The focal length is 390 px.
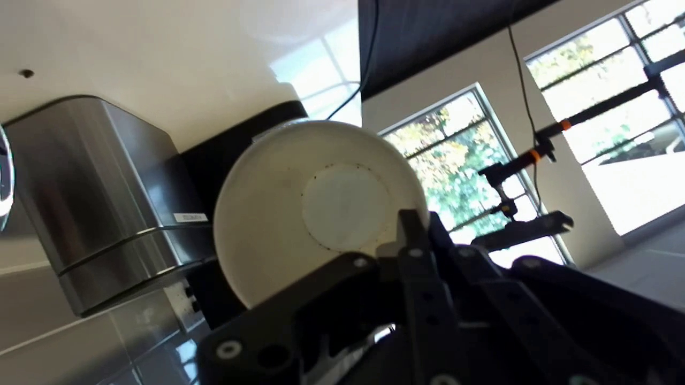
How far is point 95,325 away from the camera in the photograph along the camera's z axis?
658mm

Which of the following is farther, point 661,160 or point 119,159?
point 661,160

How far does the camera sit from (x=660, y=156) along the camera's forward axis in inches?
144.25

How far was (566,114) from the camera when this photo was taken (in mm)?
3642

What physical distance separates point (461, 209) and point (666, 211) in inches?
72.24

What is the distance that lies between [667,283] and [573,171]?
118.2 cm

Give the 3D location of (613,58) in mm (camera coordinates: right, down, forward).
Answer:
(2455, -1251, 3607)

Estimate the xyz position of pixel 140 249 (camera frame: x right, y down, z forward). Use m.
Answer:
(-0.218, 0.060, 0.419)

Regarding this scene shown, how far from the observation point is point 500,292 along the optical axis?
3.87 inches

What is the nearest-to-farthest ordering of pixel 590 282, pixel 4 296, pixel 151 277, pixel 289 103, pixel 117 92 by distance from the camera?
1. pixel 590 282
2. pixel 151 277
3. pixel 117 92
4. pixel 4 296
5. pixel 289 103

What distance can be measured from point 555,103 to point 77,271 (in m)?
4.047

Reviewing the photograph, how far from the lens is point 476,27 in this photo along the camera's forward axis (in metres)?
3.507

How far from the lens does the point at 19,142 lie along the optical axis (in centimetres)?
41.7

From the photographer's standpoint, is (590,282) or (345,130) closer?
(590,282)

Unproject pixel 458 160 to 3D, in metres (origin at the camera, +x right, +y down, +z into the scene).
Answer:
(1.126, -0.333, 3.916)

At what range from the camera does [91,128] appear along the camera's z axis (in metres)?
0.430

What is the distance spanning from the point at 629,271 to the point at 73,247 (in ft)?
12.858

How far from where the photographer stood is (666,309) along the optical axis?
98 millimetres

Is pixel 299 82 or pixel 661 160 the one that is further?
pixel 661 160

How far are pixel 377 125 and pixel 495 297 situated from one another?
12.439 ft

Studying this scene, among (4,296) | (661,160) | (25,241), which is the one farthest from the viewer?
(661,160)

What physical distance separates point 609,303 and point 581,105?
13.787ft

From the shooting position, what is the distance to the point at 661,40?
3.608 meters
